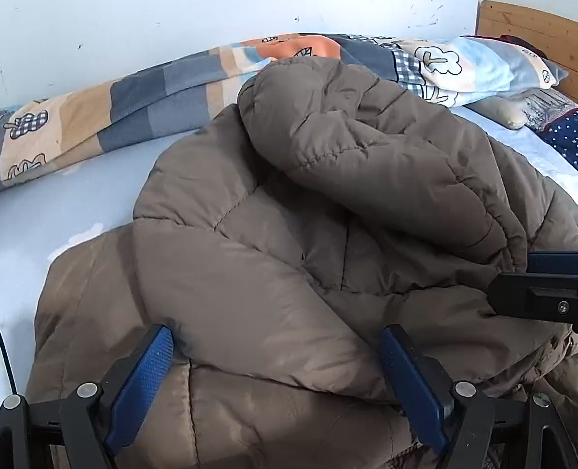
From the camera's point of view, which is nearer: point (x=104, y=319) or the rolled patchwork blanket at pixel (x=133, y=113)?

point (x=104, y=319)

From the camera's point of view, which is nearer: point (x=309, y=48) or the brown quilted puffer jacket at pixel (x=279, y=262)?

brown quilted puffer jacket at pixel (x=279, y=262)

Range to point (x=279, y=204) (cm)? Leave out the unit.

14.2

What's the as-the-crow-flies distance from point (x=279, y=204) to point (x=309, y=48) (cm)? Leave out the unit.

50.2

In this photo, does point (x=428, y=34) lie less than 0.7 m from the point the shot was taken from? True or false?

false

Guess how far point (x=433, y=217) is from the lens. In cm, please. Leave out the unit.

11.9

